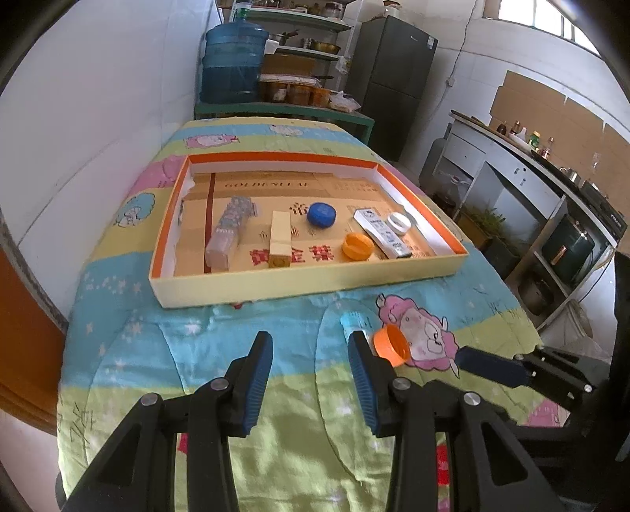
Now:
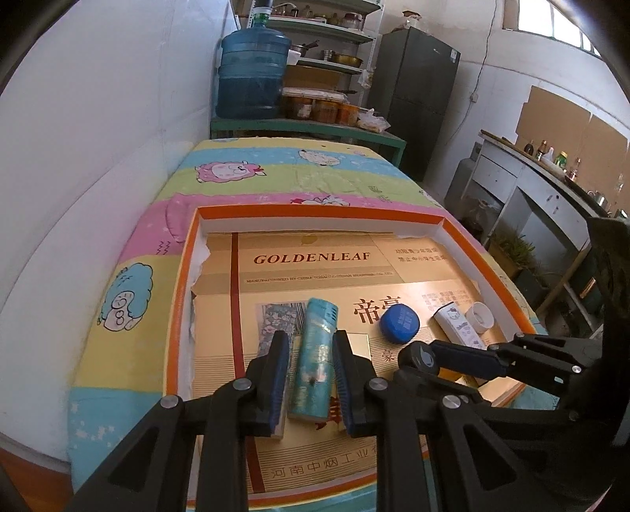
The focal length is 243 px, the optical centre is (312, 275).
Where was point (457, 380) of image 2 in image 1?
[369, 257]
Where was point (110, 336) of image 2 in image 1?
[122, 230]
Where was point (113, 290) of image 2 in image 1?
[125, 207]
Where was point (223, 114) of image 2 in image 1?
[207, 99]
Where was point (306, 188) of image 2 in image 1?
[270, 149]
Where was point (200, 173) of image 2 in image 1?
[188, 142]
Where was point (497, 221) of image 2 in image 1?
[467, 194]
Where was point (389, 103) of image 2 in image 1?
[366, 88]
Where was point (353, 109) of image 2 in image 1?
[325, 92]
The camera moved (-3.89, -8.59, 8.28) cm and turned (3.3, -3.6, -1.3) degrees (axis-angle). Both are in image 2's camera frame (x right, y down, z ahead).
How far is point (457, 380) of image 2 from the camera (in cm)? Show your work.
Same point in image 1: (369, 257)
Lens distortion: too large to triangulate
Depth by eye ~ 14.9 cm
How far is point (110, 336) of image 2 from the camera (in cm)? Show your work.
Same point in image 1: (122, 230)
Lens distortion: too large to triangulate
Depth by eye ~ 12.9 cm
